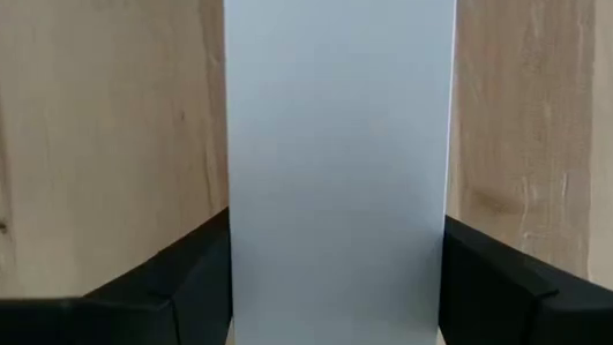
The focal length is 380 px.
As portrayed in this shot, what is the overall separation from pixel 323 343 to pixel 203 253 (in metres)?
0.037

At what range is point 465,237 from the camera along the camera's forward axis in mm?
85

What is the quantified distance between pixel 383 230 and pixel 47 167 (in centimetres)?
13.2

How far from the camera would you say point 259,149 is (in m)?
0.082

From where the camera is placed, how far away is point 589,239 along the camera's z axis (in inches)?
5.26

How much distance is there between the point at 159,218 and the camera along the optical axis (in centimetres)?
14.2

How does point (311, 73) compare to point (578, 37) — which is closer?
point (311, 73)

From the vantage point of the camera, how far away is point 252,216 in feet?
0.276

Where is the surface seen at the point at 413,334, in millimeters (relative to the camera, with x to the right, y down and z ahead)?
(25, 37, 88)

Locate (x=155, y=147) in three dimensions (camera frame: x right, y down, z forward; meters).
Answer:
(-0.056, -0.010, 0.138)

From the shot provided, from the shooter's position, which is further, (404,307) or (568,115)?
(568,115)

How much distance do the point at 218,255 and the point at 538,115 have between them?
11.5 cm

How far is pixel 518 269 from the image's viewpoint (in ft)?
0.232

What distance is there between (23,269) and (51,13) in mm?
102

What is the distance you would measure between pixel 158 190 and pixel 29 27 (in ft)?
0.253

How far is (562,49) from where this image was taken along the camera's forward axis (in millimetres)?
124

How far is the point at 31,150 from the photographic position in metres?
0.141

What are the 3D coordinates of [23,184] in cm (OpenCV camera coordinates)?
(-11.2, 0.5, 14.3)

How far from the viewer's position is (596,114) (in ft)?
0.415

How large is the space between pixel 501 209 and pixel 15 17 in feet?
0.624

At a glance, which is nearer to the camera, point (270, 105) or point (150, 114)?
point (270, 105)
